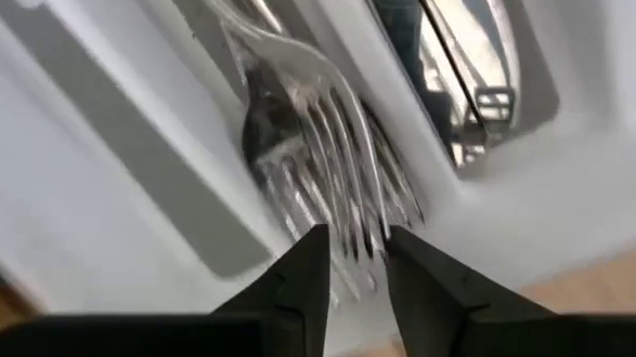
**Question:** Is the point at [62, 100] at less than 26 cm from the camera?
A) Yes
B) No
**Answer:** A

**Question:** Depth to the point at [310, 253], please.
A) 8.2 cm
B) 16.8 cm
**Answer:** A

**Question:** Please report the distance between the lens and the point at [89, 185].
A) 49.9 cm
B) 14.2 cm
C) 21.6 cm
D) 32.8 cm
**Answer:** B

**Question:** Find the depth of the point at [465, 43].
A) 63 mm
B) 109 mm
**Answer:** B

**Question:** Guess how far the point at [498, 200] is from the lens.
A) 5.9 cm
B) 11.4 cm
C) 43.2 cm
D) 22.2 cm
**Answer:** B

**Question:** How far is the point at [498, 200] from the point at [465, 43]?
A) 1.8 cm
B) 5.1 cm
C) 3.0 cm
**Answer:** B

